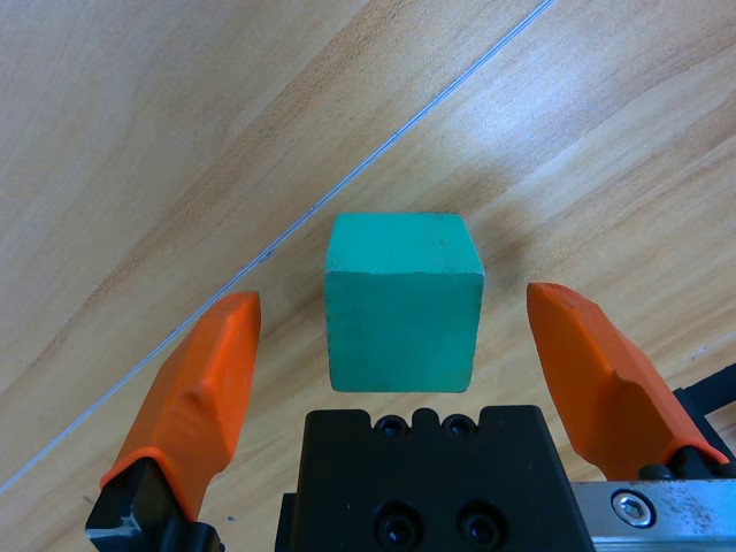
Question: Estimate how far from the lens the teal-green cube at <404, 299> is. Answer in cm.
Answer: 11.9 cm

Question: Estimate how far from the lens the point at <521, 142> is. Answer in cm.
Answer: 13.5 cm

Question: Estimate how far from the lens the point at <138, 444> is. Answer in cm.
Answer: 8.0 cm

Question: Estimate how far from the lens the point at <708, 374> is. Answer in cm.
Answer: 17.8 cm

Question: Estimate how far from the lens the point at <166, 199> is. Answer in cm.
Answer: 14.6 cm

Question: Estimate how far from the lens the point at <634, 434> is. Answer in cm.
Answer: 9.2 cm

